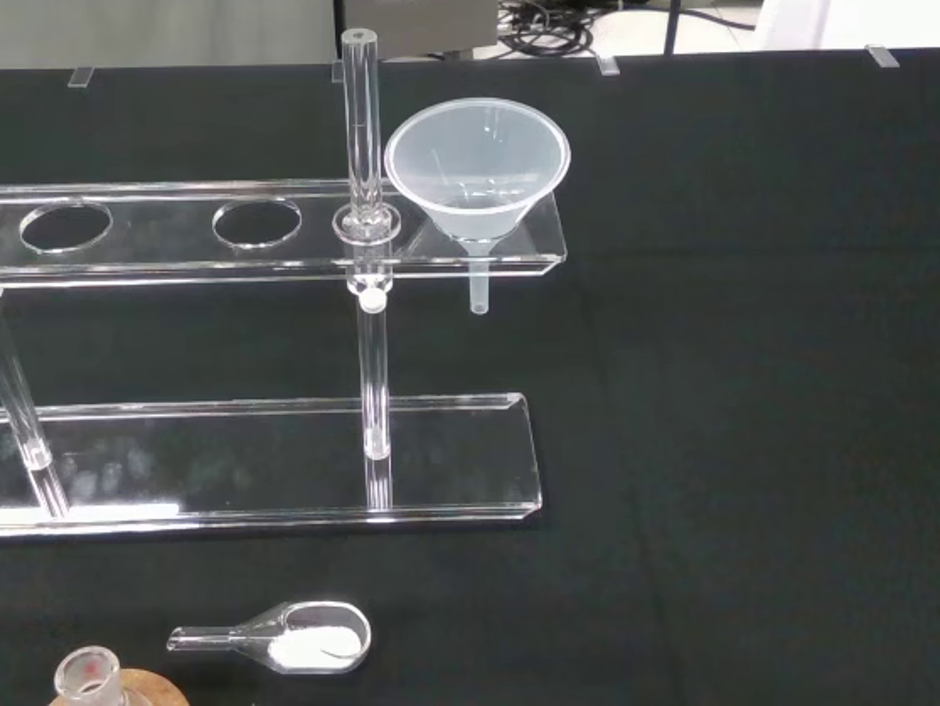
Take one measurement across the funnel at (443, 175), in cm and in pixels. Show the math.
Real span ~ 7.8 cm
Edges: (388, 144), (523, 221)
Span in pixels = sqrt((523 - 388)**2 + (221 - 144)**2) = 155 px
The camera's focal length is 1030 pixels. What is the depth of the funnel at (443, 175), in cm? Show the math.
Depth = focal length * real span / span in pixels = 1030 * 7.8 / 155 = 51.8 cm
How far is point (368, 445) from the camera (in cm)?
63.1
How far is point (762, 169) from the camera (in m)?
0.91
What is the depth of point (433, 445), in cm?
65.5
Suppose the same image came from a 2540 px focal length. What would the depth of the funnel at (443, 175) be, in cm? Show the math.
Depth = focal length * real span / span in pixels = 2540 * 7.8 / 155 = 127.8 cm
